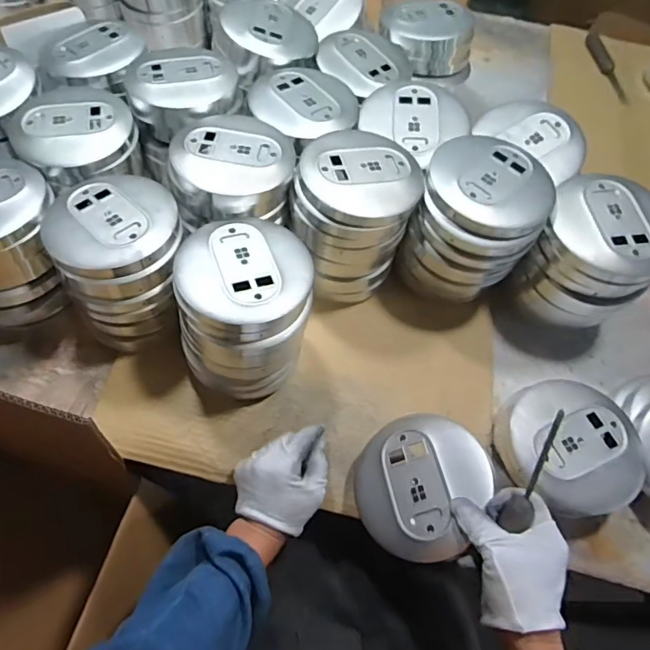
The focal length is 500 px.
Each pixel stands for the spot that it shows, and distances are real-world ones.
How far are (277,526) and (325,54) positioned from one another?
1.982 feet

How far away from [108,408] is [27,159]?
29.3 cm

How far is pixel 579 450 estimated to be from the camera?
54.5 centimetres

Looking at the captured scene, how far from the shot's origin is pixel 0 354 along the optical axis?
555 millimetres

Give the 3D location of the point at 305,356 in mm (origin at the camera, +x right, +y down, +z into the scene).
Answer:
(-26, 37, 608)

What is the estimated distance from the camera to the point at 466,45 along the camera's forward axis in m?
0.75

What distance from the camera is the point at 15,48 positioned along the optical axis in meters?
0.59

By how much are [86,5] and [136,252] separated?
0.56 metres

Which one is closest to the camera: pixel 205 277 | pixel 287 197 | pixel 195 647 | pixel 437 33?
pixel 195 647

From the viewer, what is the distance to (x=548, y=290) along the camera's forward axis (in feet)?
1.97

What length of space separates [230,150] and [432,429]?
360 millimetres

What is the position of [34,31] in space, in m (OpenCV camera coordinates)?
(-0.383, -0.386, 0.606)

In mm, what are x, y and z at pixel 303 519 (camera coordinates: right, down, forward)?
(-24, 196, 508)

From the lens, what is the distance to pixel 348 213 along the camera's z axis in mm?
534

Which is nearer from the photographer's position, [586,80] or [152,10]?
[152,10]

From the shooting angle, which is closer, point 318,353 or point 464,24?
point 318,353

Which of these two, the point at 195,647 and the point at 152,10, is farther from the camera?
the point at 152,10

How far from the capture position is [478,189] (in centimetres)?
53.6

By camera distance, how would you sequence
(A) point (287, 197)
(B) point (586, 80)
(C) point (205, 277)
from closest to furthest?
(C) point (205, 277)
(A) point (287, 197)
(B) point (586, 80)

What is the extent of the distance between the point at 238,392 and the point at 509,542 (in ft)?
0.96

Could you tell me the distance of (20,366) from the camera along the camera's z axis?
553mm

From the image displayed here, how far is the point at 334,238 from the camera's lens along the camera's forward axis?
1.846 ft

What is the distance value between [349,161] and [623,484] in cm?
43.9
